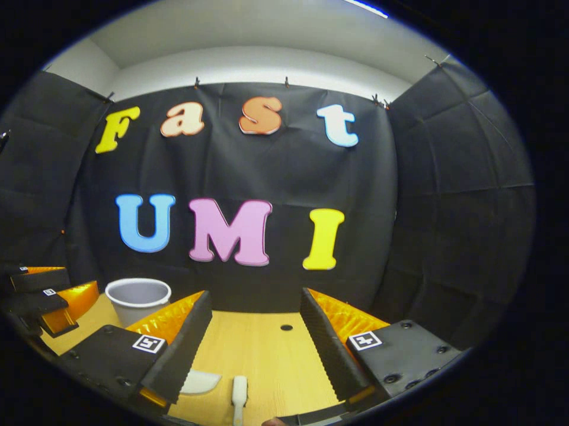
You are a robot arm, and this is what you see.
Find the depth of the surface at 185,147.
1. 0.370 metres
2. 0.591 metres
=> 2.
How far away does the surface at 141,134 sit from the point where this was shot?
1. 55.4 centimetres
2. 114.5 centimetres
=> 1.
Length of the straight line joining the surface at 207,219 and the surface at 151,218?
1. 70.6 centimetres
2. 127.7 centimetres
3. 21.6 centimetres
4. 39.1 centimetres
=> 3.
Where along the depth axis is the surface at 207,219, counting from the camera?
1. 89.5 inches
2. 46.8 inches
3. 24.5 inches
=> 3.
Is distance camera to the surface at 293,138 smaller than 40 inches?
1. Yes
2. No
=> 1.
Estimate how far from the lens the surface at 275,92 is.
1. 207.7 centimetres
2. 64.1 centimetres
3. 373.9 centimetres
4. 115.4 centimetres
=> 2.
